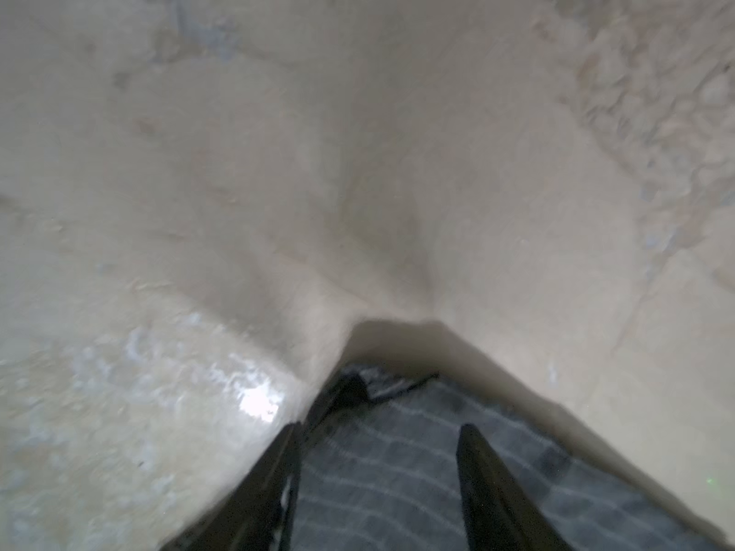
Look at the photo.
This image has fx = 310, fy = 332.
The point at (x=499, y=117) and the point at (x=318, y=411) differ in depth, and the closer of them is the point at (x=499, y=117).
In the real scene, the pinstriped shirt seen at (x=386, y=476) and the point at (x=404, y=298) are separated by 7 cm, point to point.
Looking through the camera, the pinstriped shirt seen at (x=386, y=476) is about 12 cm away.
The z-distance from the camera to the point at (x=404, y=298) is 10 cm.
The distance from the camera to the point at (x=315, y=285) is 10 cm.
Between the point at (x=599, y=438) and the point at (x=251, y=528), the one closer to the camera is the point at (x=251, y=528).
